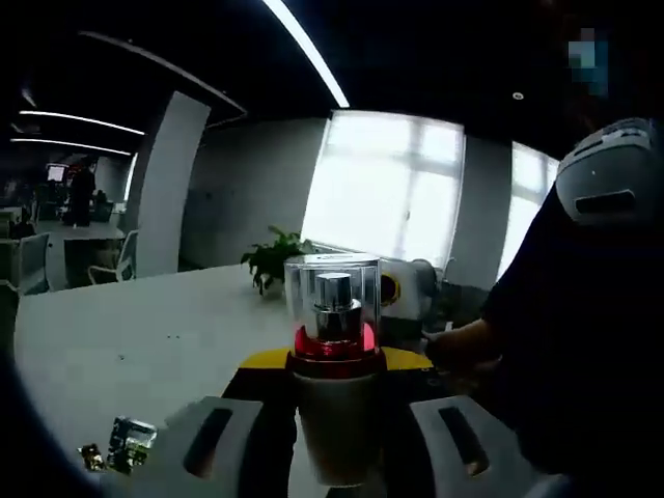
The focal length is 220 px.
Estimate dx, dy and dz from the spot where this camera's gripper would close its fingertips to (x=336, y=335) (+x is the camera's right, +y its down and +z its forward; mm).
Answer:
(3, -14, -38)

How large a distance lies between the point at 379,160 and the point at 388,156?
0.124 m

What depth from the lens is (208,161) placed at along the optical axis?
316.8 centimetres

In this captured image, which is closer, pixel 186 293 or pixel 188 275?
pixel 186 293

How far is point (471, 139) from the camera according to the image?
2021 millimetres

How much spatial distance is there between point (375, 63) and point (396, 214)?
5.762ft

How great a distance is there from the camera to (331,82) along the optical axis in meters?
1.755

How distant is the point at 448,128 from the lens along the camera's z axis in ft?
6.963

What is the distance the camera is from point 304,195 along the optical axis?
269.0cm

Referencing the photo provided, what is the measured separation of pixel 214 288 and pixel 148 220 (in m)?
2.146

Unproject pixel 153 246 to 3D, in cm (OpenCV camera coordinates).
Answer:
(-244.2, -2.8, 217.3)

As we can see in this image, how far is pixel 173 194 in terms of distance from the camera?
91.76 inches

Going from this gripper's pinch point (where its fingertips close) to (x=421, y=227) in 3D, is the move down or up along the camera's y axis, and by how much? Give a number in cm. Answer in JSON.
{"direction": "up", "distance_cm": 28.2}

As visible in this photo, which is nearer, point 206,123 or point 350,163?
point 350,163

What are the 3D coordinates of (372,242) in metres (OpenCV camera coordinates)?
(0.421, -0.072, 2.494)

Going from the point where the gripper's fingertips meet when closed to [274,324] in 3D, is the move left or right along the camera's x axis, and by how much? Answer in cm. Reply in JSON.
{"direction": "left", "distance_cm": 24.7}

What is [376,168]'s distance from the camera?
2435mm

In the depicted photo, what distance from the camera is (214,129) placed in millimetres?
3159

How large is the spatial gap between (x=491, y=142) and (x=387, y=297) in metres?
2.873

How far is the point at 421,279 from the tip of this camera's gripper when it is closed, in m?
0.107

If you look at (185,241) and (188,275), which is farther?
(185,241)

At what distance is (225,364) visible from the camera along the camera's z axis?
0.501m

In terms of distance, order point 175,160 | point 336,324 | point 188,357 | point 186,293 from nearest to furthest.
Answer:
1. point 336,324
2. point 188,357
3. point 186,293
4. point 175,160

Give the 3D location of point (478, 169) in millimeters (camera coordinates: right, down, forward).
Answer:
(1647, -911, 2028)

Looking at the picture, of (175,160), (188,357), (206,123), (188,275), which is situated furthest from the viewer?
(206,123)

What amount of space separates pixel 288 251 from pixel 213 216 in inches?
107.94

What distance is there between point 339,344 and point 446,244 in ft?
8.105
